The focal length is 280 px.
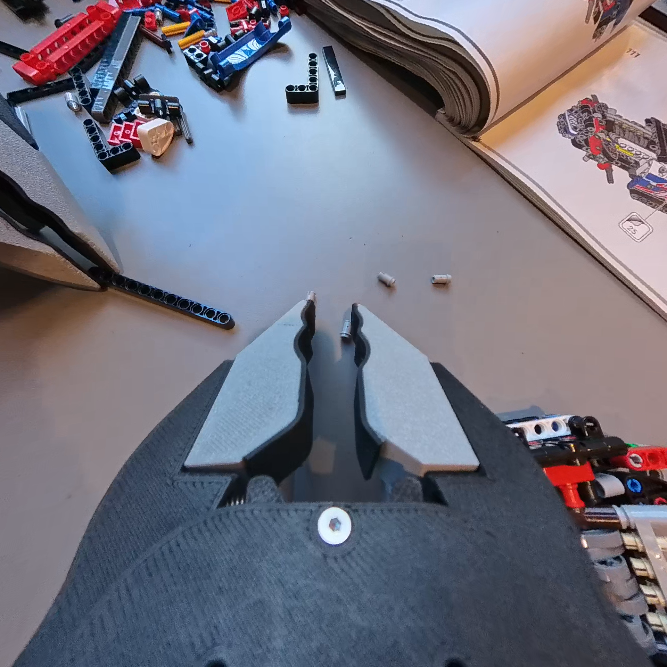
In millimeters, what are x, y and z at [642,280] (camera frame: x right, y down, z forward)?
(179, -31, 162)

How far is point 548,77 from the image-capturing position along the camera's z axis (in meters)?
0.183

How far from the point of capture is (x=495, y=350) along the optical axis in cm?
15.4

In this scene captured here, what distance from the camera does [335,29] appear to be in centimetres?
21.9

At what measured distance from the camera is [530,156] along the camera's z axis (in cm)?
18.4

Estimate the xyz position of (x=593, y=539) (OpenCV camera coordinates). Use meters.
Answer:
(0.094, 0.075, 0.101)

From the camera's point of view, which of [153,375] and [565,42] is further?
[565,42]

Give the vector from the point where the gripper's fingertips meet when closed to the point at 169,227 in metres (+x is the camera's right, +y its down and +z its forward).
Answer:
(-0.102, -0.052, 0.022)

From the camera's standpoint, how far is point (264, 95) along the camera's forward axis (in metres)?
0.205

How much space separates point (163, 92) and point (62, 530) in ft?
0.915

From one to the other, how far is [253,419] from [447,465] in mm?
49

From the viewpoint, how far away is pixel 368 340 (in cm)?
10.6

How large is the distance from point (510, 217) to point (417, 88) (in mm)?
123

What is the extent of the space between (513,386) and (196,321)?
177 mm

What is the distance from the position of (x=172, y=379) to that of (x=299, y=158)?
0.162 meters

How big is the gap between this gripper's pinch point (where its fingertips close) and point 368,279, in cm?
3.1

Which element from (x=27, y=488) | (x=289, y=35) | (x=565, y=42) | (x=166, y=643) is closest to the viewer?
(x=166, y=643)

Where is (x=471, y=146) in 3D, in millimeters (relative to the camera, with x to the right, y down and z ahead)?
(94, -127, 190)

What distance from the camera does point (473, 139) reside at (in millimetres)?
190

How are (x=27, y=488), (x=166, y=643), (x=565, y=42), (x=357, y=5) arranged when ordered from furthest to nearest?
(x=357, y=5) > (x=565, y=42) > (x=27, y=488) > (x=166, y=643)

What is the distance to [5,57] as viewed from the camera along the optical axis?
214 millimetres

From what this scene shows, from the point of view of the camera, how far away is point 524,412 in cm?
14.5

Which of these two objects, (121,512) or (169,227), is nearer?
(121,512)

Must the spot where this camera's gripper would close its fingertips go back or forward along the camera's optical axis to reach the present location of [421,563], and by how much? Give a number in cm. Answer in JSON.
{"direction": "back", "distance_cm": 10.7}

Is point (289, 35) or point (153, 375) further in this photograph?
point (289, 35)

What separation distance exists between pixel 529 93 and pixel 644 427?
0.210 metres

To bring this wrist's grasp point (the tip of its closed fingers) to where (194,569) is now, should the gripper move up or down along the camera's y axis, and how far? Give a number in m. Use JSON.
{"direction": "down", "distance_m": 0.052}
